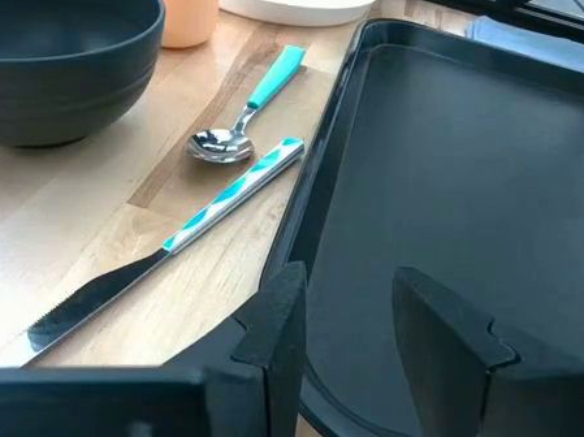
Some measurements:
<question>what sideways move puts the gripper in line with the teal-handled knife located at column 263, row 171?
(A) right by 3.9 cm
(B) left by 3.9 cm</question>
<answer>B</answer>
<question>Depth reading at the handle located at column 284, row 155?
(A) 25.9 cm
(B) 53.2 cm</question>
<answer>A</answer>
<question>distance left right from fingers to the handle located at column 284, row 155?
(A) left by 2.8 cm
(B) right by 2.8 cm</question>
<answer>A</answer>
